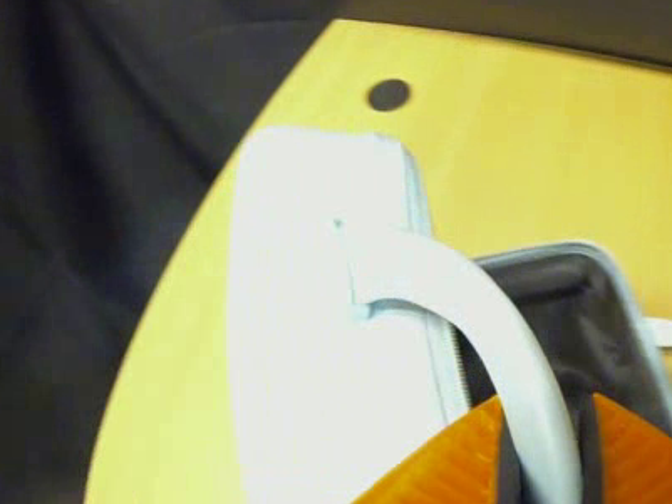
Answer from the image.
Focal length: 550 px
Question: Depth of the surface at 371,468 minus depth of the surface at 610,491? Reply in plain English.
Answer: It's 6.7 cm farther away.

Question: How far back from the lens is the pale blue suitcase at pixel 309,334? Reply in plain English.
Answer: Depth: 17.9 cm.

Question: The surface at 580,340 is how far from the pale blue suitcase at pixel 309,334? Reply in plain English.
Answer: Somewhere around 30.1 cm.

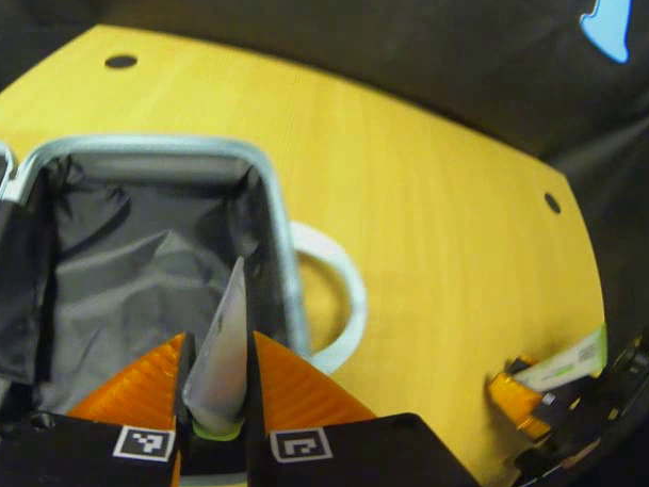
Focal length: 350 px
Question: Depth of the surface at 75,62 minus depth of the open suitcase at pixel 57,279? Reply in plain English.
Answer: It's 15.0 cm farther away.

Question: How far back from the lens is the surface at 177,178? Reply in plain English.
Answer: Depth: 29.1 cm.

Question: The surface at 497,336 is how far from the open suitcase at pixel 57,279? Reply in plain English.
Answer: Somewhere around 49.9 cm.

